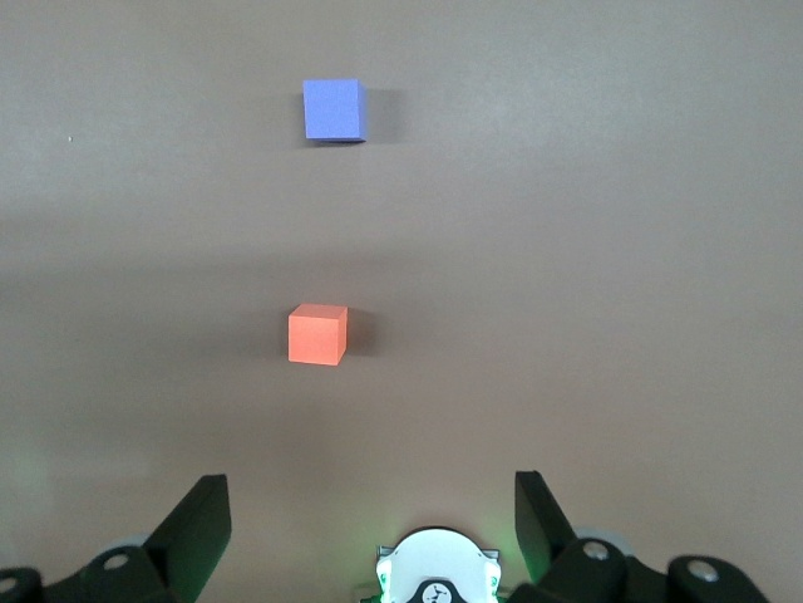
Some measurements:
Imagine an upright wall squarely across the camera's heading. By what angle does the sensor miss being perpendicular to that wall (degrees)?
16
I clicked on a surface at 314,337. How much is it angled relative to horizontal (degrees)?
1
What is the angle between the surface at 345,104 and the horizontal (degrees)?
3
